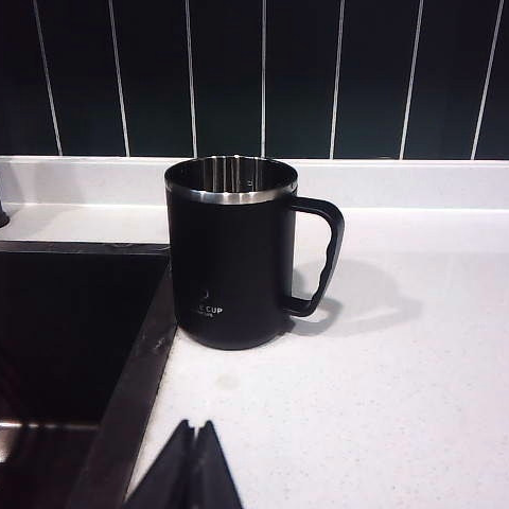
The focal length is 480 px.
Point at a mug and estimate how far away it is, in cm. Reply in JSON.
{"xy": [232, 204], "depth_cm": 27.8}
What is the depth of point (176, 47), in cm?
50.0
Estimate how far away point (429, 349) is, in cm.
32.0
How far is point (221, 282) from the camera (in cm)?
30.3
